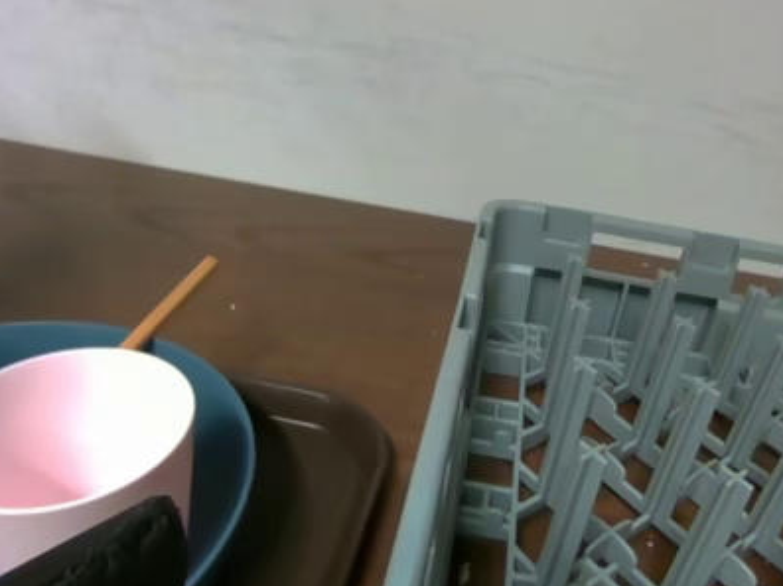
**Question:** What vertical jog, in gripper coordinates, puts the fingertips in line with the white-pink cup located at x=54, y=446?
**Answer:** 2.8 inches down

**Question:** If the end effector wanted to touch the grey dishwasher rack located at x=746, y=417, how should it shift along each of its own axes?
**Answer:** 5.5 inches right, 4.7 inches down and 8.5 inches forward

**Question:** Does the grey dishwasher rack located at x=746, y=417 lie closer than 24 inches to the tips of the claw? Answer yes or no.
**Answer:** yes

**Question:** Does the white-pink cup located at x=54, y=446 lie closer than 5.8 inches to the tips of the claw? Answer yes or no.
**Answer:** no

